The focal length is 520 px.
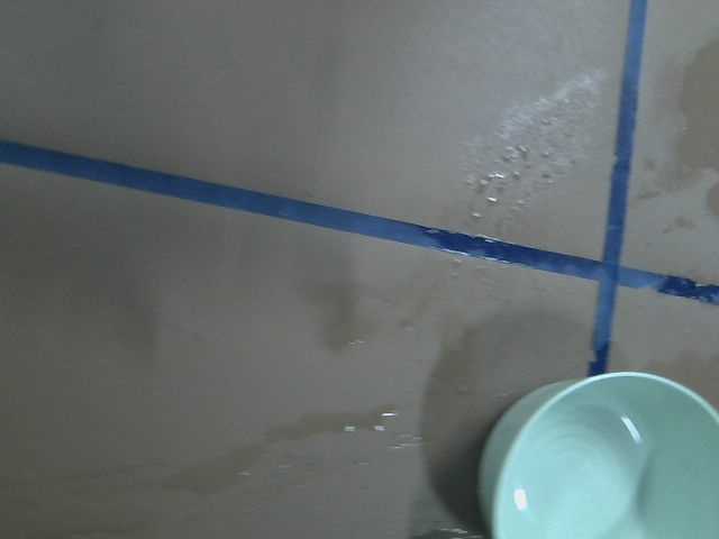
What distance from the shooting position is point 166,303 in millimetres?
235

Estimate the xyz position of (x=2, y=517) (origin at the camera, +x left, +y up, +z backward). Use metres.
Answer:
(0.153, -0.105, -0.221)

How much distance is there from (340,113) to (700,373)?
9.10 inches

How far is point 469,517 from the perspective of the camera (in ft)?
0.831

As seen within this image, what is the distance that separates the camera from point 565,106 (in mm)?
268

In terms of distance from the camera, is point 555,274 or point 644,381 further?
point 555,274

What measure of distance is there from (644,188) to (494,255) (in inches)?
3.58

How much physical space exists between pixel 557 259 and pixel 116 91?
22.4cm

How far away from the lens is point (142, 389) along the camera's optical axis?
9.13 inches

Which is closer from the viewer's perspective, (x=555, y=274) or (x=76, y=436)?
(x=76, y=436)

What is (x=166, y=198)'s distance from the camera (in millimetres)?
236

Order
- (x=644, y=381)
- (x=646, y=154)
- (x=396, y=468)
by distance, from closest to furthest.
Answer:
1. (x=644, y=381)
2. (x=396, y=468)
3. (x=646, y=154)

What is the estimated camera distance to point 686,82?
0.919 ft

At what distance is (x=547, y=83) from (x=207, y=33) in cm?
16.9

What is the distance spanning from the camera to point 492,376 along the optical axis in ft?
0.845

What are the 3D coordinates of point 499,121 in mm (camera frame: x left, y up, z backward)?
(-70, 76, -262)

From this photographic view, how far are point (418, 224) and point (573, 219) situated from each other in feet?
0.268

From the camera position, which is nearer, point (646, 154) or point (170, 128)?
point (170, 128)

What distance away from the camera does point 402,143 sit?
0.834 ft

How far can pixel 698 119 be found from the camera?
11.05 inches

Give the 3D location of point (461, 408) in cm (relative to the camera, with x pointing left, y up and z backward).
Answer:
(-4.9, -6.6, -25.5)

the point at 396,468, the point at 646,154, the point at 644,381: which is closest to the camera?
the point at 644,381

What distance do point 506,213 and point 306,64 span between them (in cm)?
12.1
